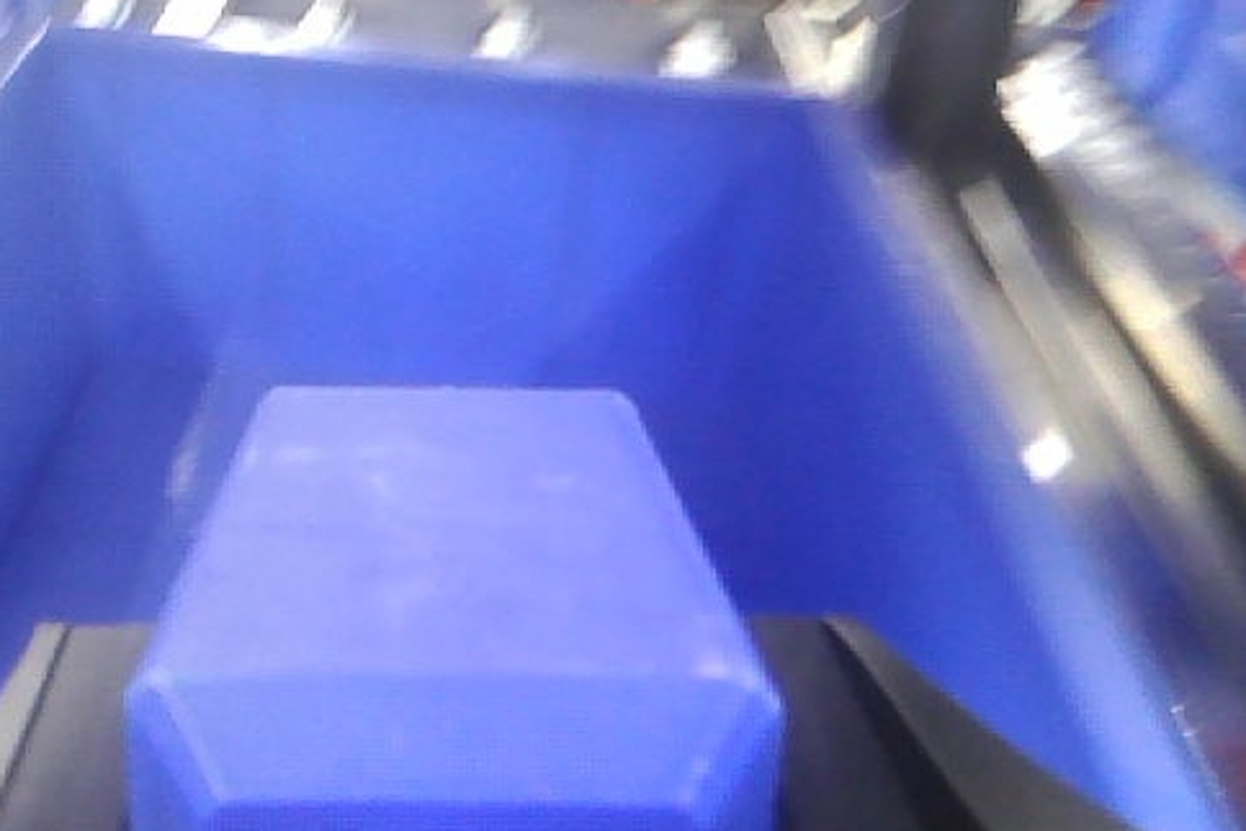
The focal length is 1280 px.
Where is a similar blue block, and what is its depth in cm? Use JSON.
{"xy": [459, 719], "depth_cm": 7.4}
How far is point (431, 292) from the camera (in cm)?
58.6
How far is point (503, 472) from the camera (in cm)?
10.2
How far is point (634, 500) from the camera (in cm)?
9.8
